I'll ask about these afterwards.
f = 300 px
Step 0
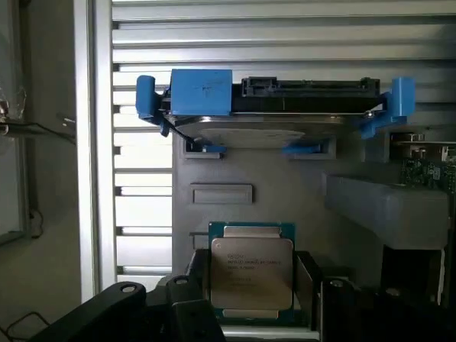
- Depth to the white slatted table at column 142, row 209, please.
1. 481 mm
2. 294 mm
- 2
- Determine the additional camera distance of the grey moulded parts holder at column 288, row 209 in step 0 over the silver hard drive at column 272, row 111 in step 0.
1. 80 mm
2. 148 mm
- 2
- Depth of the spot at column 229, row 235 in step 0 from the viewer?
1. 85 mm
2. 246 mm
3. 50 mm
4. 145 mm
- 4
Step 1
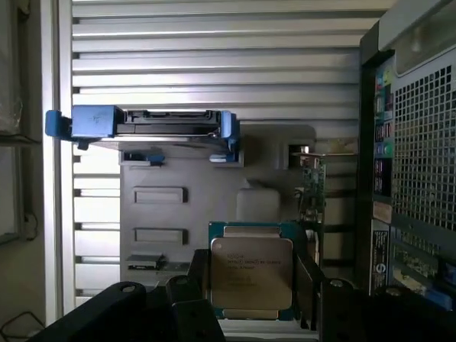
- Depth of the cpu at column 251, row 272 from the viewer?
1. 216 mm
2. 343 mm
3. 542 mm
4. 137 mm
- 4
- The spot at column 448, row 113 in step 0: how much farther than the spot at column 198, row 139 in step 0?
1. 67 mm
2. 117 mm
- 1
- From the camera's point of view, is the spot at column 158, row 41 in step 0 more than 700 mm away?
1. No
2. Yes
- 1
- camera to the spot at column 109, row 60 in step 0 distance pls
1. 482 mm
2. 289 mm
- 2
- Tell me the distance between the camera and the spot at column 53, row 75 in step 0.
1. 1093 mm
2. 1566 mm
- 1
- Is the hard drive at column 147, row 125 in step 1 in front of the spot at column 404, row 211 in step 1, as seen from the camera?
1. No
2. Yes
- 2
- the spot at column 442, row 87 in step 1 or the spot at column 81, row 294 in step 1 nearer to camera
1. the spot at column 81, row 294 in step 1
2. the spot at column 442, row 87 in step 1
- 2
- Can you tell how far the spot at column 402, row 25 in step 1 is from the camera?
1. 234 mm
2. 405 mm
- 1
